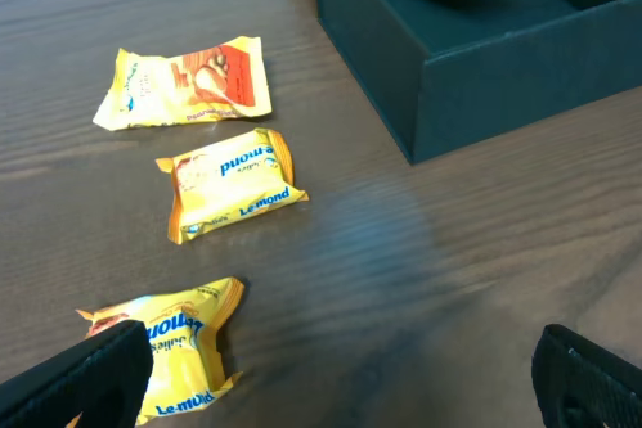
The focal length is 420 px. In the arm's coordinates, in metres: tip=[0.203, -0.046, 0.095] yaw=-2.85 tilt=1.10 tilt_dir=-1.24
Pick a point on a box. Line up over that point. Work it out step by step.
Box: pixel (483, 46)
Going straight down, the gripper lands at: (354, 423)
Gap right in the picture ≈ 0.069 m
Gap up in the picture ≈ 0.152 m
Picture right, in the arm's axes = (cos(yaw), sin(yaw)) = (cos(-2.85), sin(-2.85)) = (-0.958, -0.287)
Picture up, in the arm's axes = (-sin(yaw), cos(yaw)) = (0.287, -0.958)
Move = gap right × picture right + gap up × picture up = 0.069 × (-0.958, -0.287) + 0.152 × (0.287, -0.958) = (-0.022, -0.165) m
Goal = tip + move = (0.203, -0.046) + (-0.022, -0.165) = (0.181, -0.211) m
Length of the move = √((-0.022)² + (-0.165)²) = 0.166 m
Lined up before moving (within 0.02 m)? 0.166 ≥ 0.02, so no
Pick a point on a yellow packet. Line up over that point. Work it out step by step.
Yellow packet: pixel (202, 86)
Going straight down, the gripper lands at: (354, 423)
Gap right in the picture ≈ -0.097 m
Gap up in the picture ≈ 0.197 m
Picture right, in the arm's axes = (cos(yaw), sin(yaw)) = (cos(-2.85), sin(-2.85)) = (-0.958, -0.287)
Picture up, in the arm's axes = (-sin(yaw), cos(yaw)) = (0.287, -0.958)
Move = gap right × picture right + gap up × picture up = -0.097 × (-0.958, -0.287) + 0.197 × (0.287, -0.958) = (0.149, -0.161) m
Goal = tip + move = (0.203, -0.046) + (0.149, -0.161) = (0.352, -0.207) m
Length of the move = √(0.149² + (-0.161)²) = 0.219 m
Lined up before moving (within 0.02 m)? 0.219 ≥ 0.02, so no
